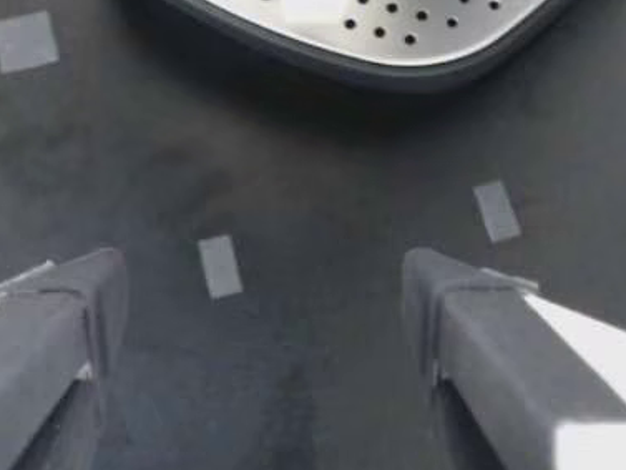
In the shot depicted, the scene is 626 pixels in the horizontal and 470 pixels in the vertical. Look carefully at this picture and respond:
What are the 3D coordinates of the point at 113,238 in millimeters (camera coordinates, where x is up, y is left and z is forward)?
(-1, 62, 327)

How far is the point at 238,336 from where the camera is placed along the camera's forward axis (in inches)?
12.62

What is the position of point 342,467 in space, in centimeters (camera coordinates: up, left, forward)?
(-6.9, -0.9, 31.1)

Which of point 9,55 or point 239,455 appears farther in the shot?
point 9,55

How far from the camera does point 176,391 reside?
0.314m

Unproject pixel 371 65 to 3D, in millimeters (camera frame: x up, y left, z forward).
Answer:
(50, -17, 315)

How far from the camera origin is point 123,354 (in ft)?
1.034

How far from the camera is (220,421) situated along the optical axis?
31.2 centimetres

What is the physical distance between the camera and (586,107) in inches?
13.86

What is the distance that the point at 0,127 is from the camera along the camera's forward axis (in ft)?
1.102

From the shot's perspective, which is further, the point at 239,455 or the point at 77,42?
the point at 77,42

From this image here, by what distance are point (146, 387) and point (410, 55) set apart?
0.414 feet

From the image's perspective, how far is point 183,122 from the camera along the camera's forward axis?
1.118 ft

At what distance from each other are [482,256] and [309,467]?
0.086 meters

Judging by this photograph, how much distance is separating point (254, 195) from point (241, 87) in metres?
0.038

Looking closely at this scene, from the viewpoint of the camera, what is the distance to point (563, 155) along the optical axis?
346 mm

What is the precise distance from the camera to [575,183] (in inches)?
13.53

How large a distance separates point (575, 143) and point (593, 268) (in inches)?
1.65

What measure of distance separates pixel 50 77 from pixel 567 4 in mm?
173

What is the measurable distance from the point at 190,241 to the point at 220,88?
0.174 ft
